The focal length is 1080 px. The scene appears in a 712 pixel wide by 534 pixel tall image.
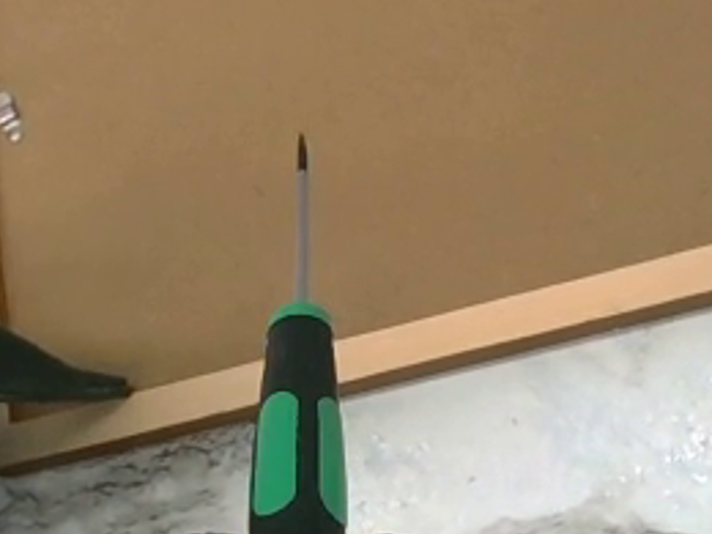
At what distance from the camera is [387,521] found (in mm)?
363

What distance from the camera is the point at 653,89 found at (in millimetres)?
370

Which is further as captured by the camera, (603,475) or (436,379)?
(436,379)

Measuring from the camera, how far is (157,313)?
39.5cm

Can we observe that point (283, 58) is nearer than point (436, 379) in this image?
No

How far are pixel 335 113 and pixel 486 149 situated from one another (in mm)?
58

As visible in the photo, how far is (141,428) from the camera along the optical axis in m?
0.378

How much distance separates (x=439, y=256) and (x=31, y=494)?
0.587 ft

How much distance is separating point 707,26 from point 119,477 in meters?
0.260

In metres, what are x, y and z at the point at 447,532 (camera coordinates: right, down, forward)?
(0.031, 0.090, 0.356)

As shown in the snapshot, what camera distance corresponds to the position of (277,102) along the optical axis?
40.7cm

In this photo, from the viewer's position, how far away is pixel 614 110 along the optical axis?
37.1 cm

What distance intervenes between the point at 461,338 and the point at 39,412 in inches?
6.27

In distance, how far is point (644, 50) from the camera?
37.5cm

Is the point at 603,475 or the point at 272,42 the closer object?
the point at 603,475

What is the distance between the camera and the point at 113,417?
1.256 feet

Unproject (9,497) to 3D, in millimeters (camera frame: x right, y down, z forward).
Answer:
(-133, 88, 403)

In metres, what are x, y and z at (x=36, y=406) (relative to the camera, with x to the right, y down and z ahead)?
(-0.118, 0.052, 0.394)

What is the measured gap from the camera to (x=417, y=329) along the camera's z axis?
36.0cm

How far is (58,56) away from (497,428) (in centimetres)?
22.9

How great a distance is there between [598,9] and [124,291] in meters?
0.195

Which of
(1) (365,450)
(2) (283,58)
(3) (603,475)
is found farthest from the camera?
(2) (283,58)

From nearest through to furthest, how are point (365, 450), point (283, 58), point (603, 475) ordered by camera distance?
point (603, 475) → point (365, 450) → point (283, 58)
